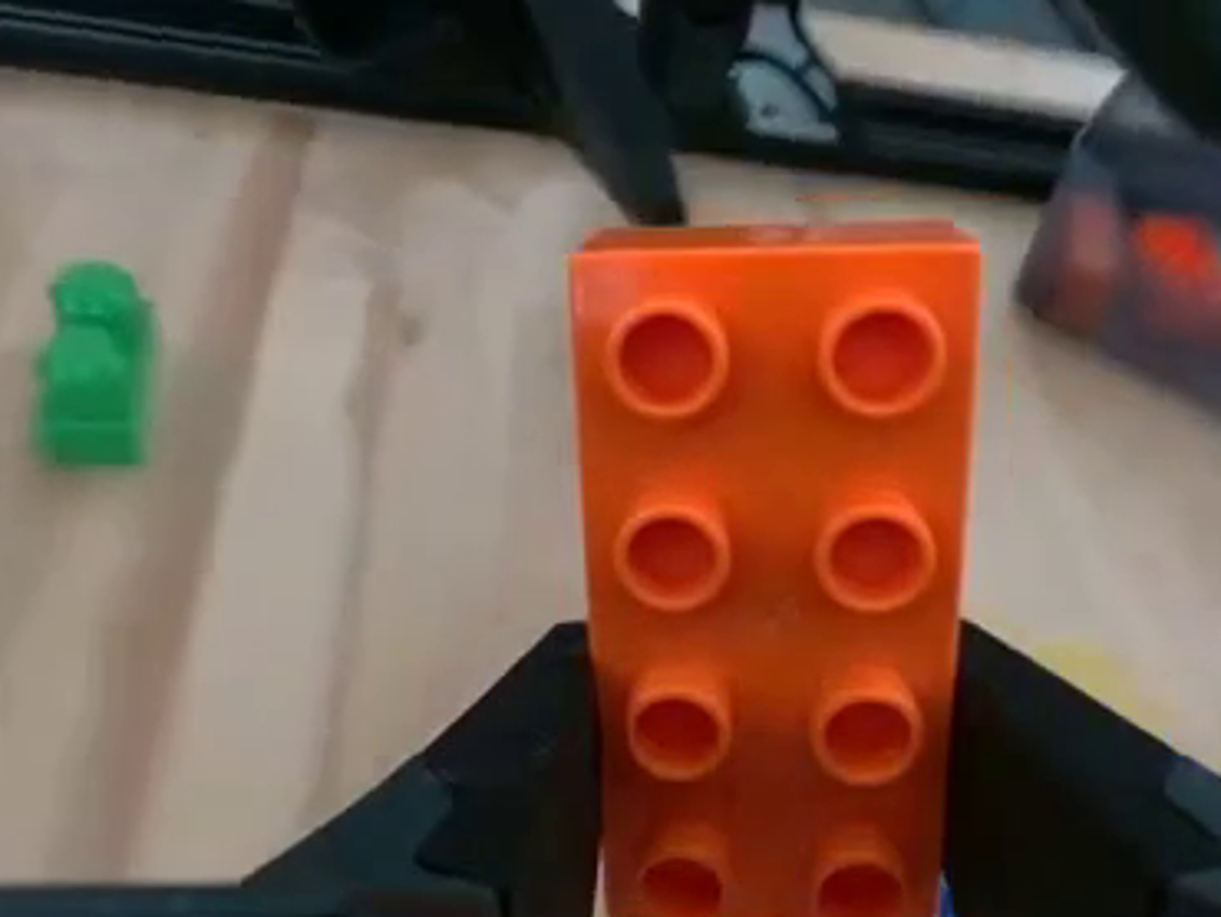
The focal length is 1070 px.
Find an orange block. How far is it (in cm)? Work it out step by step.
Location: (783, 572)
Edges: (585, 578), (958, 578)
Span in pixels = 958 - 585 = 373 px
True span ≈ 3.1 cm
Distance = focal length · true span / span in pixels = 1070 · 3.1 / 373 = 8.9 cm
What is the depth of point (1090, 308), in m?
0.480
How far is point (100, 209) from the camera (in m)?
0.426
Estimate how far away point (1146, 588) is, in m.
0.398
